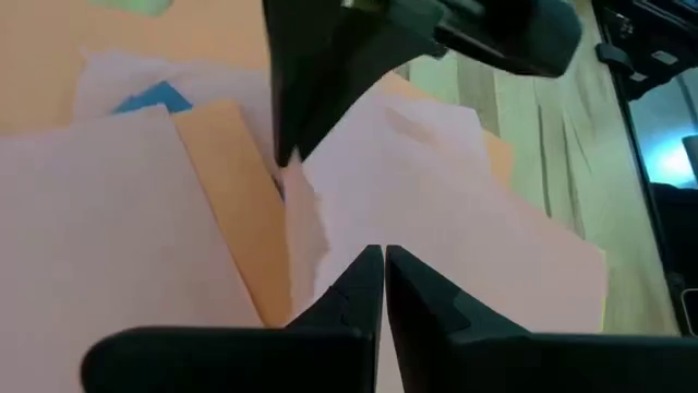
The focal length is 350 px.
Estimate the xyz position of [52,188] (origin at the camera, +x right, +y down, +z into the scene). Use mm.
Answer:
(-166, -6, 194)

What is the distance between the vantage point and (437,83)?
1.075 ft

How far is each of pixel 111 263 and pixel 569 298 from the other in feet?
1.075

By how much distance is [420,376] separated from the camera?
76mm

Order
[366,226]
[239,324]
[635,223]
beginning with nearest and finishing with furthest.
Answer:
[239,324] → [366,226] → [635,223]

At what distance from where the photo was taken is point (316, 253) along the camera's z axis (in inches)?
9.01

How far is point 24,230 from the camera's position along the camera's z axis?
18.2 cm

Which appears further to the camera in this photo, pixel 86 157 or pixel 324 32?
pixel 86 157

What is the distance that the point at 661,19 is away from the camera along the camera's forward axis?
0.524 meters

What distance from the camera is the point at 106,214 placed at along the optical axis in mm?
197

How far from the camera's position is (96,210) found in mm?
196

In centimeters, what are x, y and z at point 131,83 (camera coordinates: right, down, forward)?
(-14.5, -7.7, 23.1)

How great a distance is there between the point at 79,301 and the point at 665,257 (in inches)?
19.11

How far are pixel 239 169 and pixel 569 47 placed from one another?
0.192 metres

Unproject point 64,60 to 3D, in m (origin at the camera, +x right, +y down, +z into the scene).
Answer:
(-0.182, -0.088, 0.221)

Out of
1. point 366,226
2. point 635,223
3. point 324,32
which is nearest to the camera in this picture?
point 324,32

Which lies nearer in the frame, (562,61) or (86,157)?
(562,61)

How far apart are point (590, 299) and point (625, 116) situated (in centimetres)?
26.2

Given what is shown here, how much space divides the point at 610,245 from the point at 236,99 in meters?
0.353

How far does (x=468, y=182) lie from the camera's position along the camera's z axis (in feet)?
0.968

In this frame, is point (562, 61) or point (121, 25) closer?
point (562, 61)

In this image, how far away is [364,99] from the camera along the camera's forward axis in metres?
0.292

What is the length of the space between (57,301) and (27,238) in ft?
0.124
